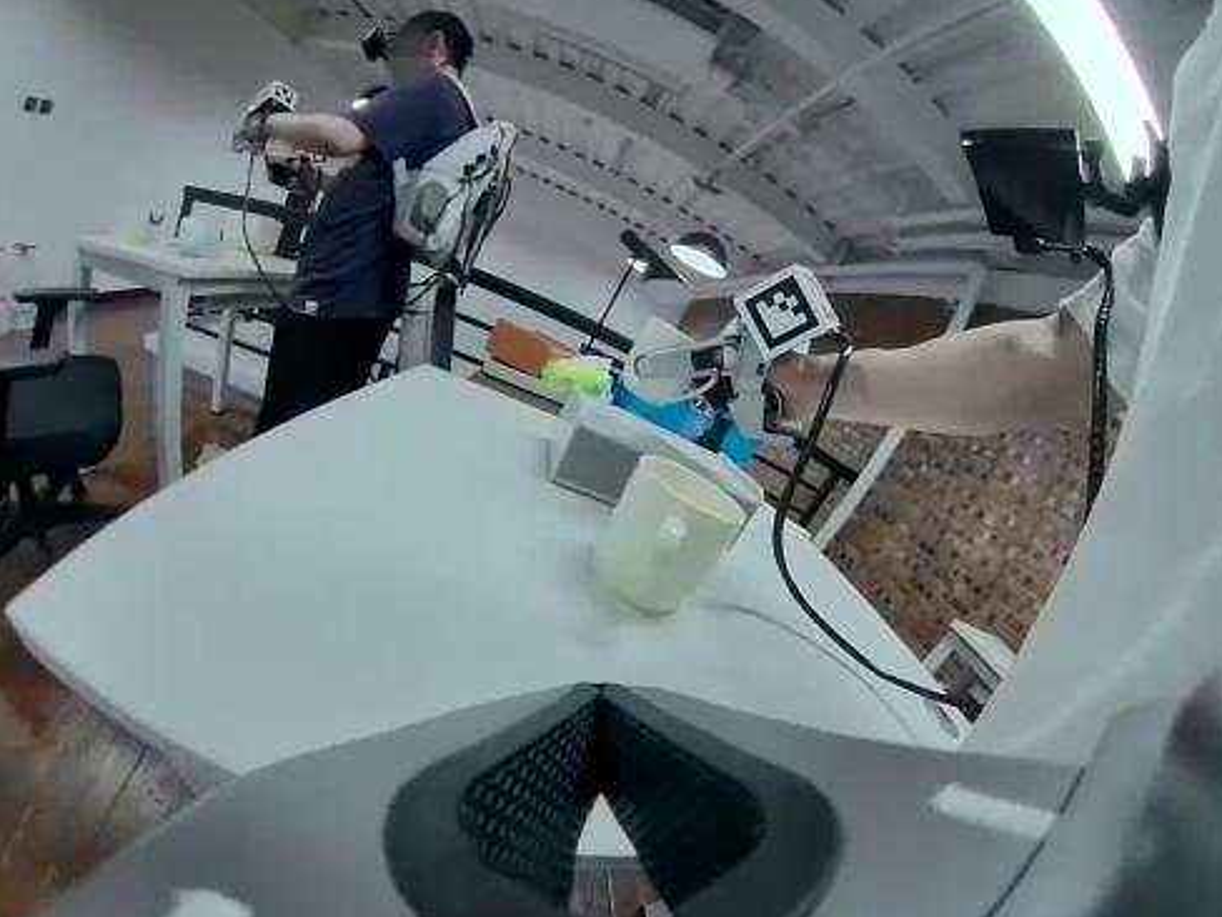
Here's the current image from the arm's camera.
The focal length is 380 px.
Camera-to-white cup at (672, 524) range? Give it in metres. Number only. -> 0.228
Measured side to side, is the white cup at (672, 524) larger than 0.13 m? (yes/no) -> No
